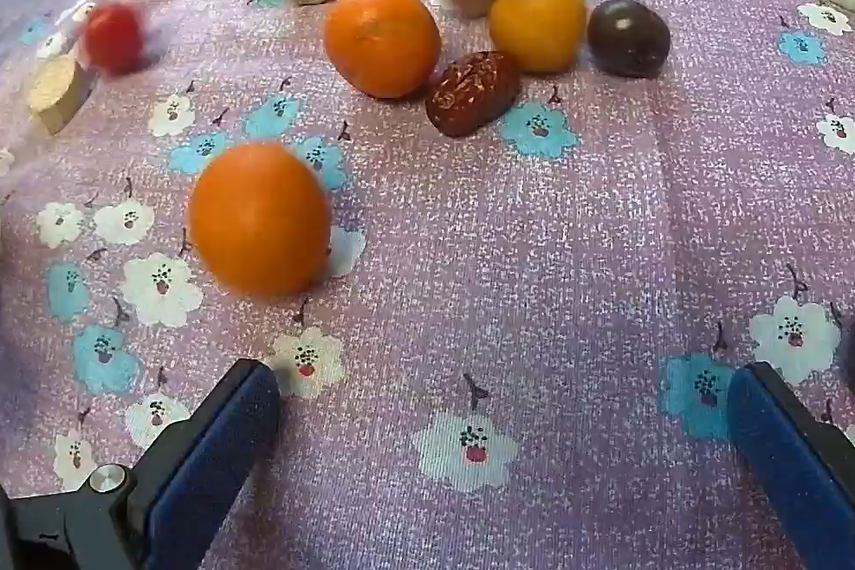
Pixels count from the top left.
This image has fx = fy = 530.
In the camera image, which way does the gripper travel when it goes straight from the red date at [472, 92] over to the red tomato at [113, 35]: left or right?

left

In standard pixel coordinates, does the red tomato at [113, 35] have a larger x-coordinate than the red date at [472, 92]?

no

